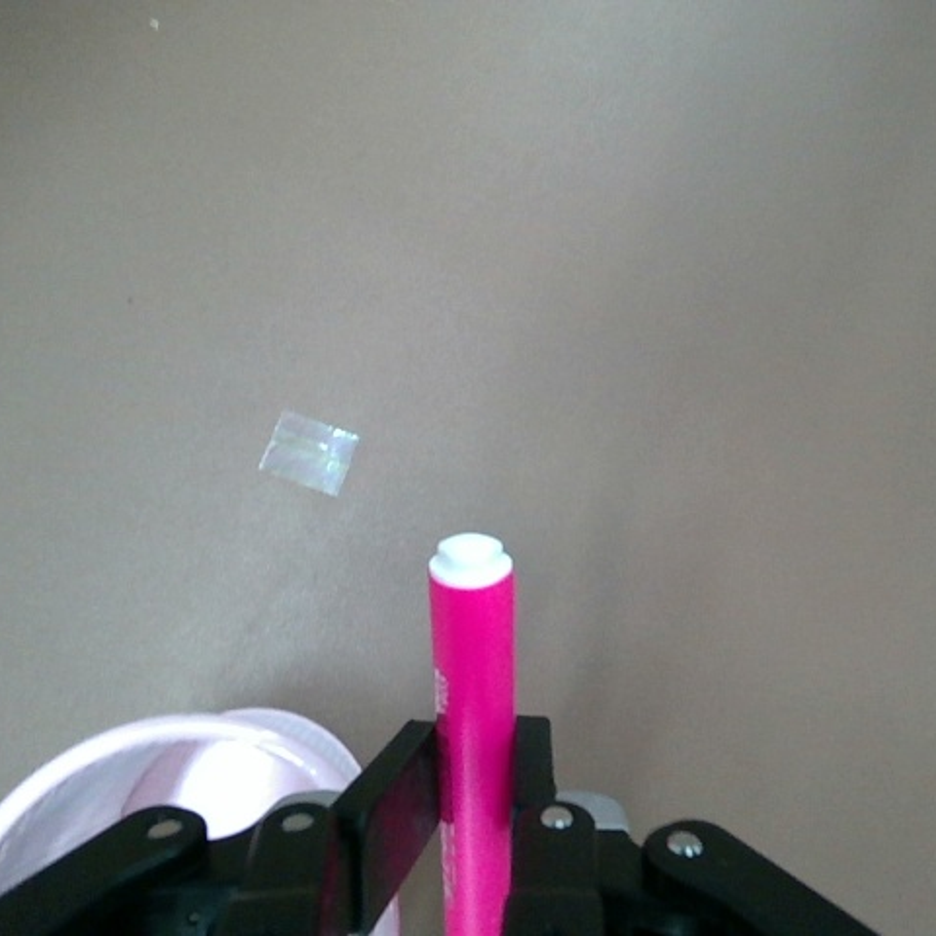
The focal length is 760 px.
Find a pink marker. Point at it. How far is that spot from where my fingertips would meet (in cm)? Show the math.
Where the fingertips would meet: at (467, 762), depth ≈ 16.4 cm
Pink marker: at (472, 570), depth ≈ 12.9 cm
Ahead = object depth − fingertip depth = 12.9 − 16.4 = -3.5 cm
Right of the fingertips ≈ 0.3 cm
Down from the fingertips ≈ -4.6 cm
Distance = √(ahead² + right² + down²) = √((-3.5)² + 0.3² + (-4.6)²) = 5.8 cm
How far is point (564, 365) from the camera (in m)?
0.30
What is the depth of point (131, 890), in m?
0.10
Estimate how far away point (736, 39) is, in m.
0.36
